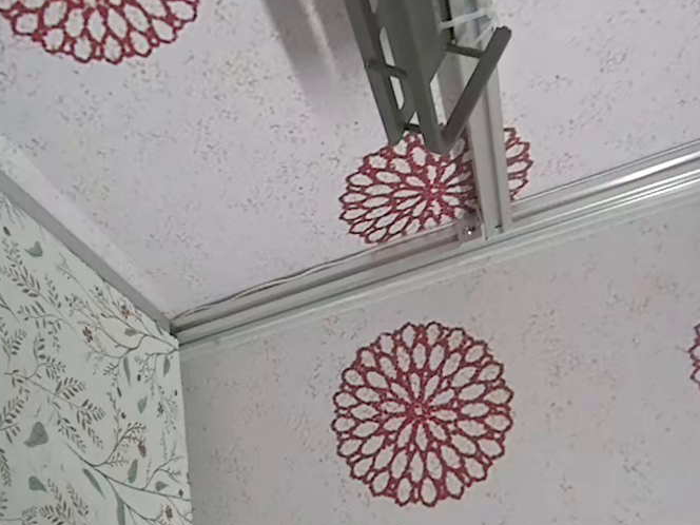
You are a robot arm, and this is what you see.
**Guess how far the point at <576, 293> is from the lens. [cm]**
about 82.7 centimetres

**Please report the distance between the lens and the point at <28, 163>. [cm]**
about 66.7 centimetres

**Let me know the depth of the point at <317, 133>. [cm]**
about 71.9 centimetres

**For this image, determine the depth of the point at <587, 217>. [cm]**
about 84.9 centimetres

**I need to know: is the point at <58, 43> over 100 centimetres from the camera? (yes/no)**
no

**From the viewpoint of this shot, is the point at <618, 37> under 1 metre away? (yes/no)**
yes

